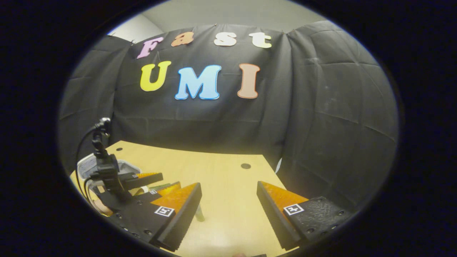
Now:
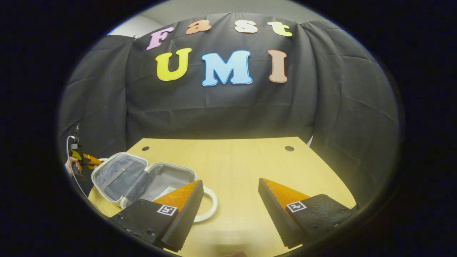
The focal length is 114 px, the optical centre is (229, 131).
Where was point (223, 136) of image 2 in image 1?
[189, 149]
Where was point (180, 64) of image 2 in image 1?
[159, 76]
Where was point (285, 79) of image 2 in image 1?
[254, 95]
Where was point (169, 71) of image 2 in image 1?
[150, 82]
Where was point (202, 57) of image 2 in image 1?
[179, 71]
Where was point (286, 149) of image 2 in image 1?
[242, 166]
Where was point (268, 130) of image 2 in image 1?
[233, 146]
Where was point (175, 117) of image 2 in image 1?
[150, 125]
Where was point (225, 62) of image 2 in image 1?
[197, 77]
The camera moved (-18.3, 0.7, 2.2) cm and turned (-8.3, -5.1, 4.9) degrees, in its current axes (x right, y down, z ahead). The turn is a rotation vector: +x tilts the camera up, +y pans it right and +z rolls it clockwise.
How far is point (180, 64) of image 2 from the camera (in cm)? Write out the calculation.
Same point in image 1: (159, 76)
Lens distortion: too large to triangulate
Estimated depth ≈ 63.3 cm
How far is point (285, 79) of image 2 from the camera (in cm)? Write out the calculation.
Same point in image 1: (254, 95)
Lens distortion: too large to triangulate
Estimated depth ≈ 65.4 cm
